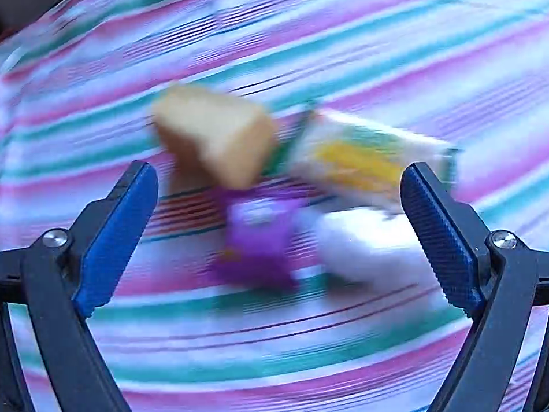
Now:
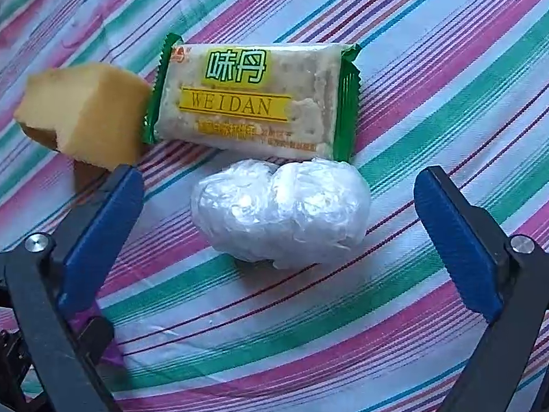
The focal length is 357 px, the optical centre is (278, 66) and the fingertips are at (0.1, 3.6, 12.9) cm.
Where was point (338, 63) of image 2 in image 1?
[441, 155]
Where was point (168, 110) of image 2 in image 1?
[303, 155]
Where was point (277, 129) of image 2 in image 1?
[391, 190]
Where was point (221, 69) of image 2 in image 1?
[353, 137]
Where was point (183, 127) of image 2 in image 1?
[310, 171]
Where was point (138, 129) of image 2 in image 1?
[264, 161]
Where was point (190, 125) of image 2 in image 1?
[319, 171]
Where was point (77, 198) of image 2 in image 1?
[170, 199]
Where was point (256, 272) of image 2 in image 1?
[346, 291]
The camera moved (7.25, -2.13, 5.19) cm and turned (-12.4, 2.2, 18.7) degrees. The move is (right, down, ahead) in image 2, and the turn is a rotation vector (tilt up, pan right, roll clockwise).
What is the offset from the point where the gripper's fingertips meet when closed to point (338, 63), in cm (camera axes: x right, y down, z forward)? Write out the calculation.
In image 1: (441, 155)
Lens distortion: too large to triangulate
Estimated depth ≈ 14.8 cm
Right of the camera = (x - centre x) · depth / focal length = (338 - 278) · 14.8 / 357 = 2.5 cm
Down from the camera = (y - centre y) · depth / focal length = (63 - 66) · 14.8 / 357 = -0.1 cm
Offset = (right, down, depth) - fingertips = (2.5, -0.1, 14.8) - (0.1, 3.6, 12.9) = (2.4, -3.7, 1.9) cm
Between the fingers? no
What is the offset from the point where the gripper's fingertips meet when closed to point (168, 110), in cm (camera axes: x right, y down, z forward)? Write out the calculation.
In image 1: (303, 155)
Lens distortion: small
Without the rotation = (303, 155) rotated by (12.4, -2.2, -18.7) degrees = (303, 67)
Disparity in x = 303 - 168 = 135 px
Pixels from centre = 303 - 278 = 25 px
Depth = (focal length · move right - pixels from centre · move ahead) / disparity = (357 · 7.25 - 25 · 5.19) / 135 = (2588.25 - 129.75) / 135 = 2458.5 / 135 = 18.2 cm
Right of the camera ≈ -5.8 cm
Down from the camera ≈ 2.3 cm
Offset = (right, down, depth) - fingertips = (-5.8, 2.3, 18.2) - (0.1, 3.6, 12.9) = (-5.9, -1.3, 5.3) cm
Between the fingers? no
